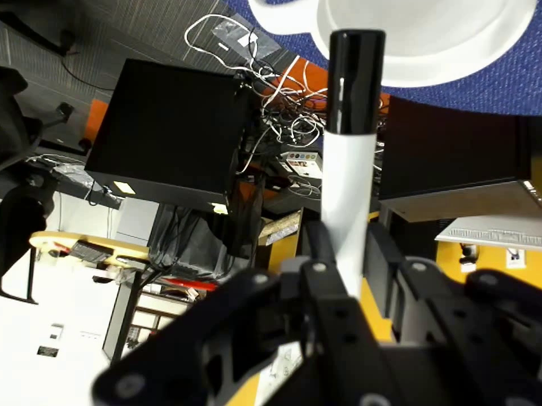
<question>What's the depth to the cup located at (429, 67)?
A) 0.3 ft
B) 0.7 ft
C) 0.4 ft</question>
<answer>B</answer>
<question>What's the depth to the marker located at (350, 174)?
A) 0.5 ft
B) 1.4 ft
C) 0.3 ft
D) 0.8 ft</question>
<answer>A</answer>
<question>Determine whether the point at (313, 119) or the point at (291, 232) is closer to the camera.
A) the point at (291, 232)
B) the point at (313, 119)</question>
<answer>B</answer>
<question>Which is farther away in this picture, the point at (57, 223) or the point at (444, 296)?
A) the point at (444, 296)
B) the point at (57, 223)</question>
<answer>B</answer>
